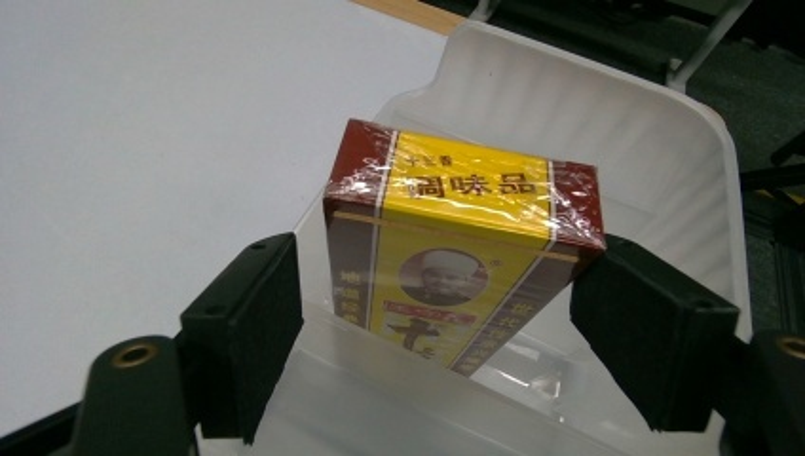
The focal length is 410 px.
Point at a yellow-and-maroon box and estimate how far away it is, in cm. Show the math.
Pixel: (466, 230)
Endpoints: (327, 230), (571, 278)
Size in the image = sqrt((571 - 327)^2 + (278 - 230)^2) = 249 px
Real size: about 5.3 cm
Distance = focal length * real size / size in the image = 410 * 5.3 / 249 = 8.7 cm
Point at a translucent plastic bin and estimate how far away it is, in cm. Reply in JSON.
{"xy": [519, 97], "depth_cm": 20.5}
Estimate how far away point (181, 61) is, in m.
0.287
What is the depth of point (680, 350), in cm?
6.7
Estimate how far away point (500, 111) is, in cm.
21.3
